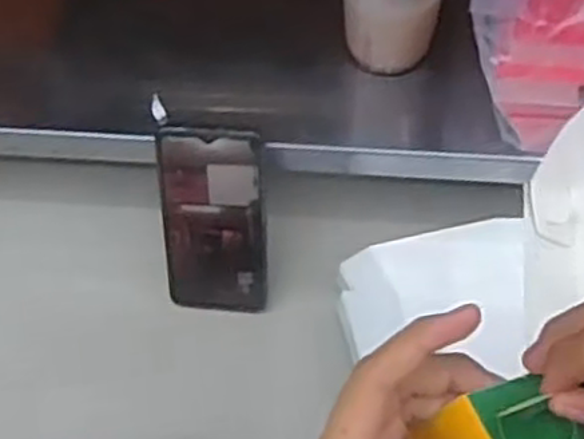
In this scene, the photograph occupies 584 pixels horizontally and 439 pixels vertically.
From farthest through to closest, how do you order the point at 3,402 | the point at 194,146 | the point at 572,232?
the point at 3,402, the point at 194,146, the point at 572,232

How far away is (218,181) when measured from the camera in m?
0.621

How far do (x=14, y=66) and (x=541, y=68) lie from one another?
39.7 cm

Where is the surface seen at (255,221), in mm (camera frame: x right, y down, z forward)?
(-26, 1, 640)

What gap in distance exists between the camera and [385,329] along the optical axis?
66.4 centimetres

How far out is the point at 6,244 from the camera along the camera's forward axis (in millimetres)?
721

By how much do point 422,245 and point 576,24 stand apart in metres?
0.231

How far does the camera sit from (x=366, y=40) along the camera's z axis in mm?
616

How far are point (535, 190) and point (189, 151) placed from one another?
250 mm

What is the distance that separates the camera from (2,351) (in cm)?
68.5

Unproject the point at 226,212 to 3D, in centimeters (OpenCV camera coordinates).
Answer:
(-4.7, -0.5, 63.3)

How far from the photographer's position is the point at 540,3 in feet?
1.718

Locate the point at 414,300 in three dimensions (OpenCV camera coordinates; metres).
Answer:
(0.094, 0.062, 0.675)

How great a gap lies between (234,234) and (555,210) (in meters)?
0.255

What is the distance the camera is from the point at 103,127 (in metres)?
0.661

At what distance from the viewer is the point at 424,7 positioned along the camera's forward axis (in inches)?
23.57

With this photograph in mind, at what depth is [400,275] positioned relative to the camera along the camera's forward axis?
0.679 m

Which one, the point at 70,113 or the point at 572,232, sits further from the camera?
the point at 70,113

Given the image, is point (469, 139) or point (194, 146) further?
point (469, 139)

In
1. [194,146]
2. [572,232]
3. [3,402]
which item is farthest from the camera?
[3,402]

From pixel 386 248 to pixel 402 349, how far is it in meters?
0.411

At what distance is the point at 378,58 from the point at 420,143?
0.105m

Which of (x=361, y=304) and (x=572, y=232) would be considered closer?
(x=572, y=232)
